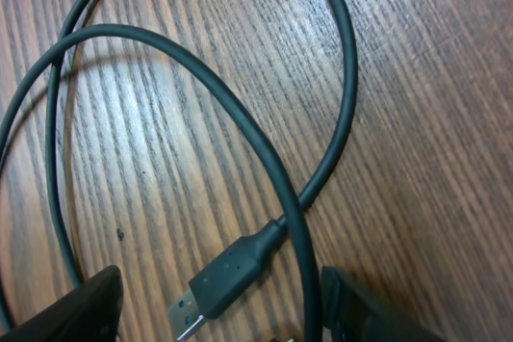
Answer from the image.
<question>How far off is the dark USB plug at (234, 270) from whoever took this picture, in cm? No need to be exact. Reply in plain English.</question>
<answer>I'd estimate 10 centimetres.</answer>
